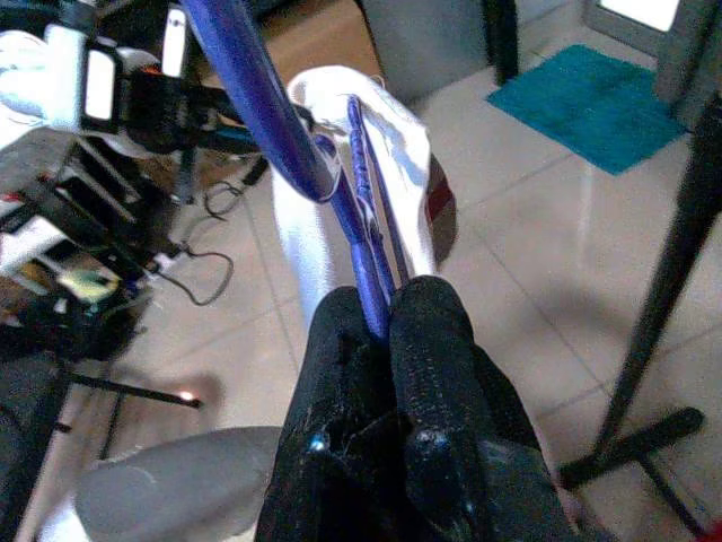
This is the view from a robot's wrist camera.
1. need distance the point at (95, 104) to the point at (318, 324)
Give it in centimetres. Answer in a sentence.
The actual distance between the point at (95, 104) and the point at (318, 324) is close to 24.6cm.
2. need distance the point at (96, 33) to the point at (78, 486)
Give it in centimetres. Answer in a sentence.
The actual distance between the point at (96, 33) and the point at (78, 486) is close to 33.7cm.
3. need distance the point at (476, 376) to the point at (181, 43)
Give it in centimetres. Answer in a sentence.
The actual distance between the point at (476, 376) and the point at (181, 43) is close to 30.1cm.
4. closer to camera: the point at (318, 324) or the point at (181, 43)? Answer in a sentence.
From the camera's viewpoint, the closer of the point at (318, 324) and the point at (181, 43) is the point at (318, 324).
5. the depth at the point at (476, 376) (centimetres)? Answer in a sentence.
The point at (476, 376) is at a depth of 6.5cm.
